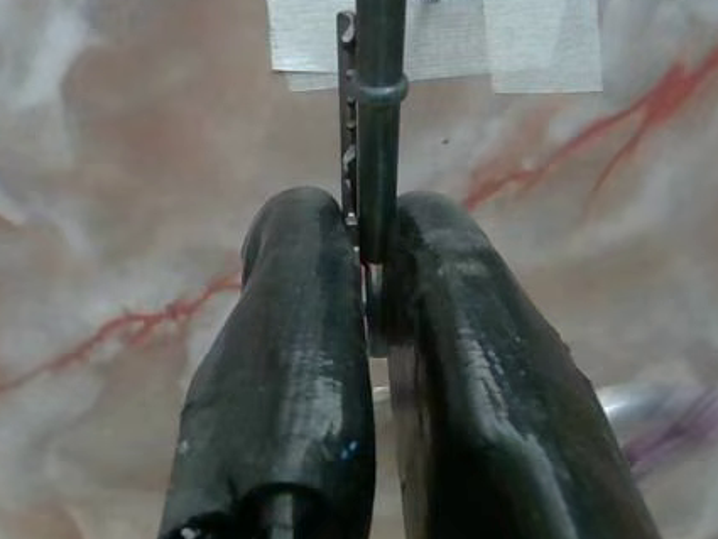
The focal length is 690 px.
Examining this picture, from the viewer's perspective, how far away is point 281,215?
88mm

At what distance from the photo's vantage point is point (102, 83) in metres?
0.180

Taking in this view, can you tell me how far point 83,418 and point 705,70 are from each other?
0.755 ft

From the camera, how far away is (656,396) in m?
0.271

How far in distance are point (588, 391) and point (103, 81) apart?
15.8cm

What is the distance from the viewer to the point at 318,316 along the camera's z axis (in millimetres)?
66

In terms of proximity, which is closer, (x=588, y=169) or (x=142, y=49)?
(x=142, y=49)

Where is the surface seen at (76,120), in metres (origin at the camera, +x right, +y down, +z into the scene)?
(-0.079, -0.042, 0.183)

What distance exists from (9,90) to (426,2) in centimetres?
11.9

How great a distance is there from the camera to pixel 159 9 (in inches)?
6.88

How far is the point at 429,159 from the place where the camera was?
209 millimetres

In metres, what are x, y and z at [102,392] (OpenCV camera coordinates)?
(-0.085, 0.041, 0.223)

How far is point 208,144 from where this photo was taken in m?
0.194

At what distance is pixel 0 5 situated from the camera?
16.6cm

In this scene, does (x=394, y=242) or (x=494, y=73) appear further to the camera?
(x=494, y=73)

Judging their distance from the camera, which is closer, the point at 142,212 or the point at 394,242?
the point at 394,242

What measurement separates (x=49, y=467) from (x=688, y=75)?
24.6 cm
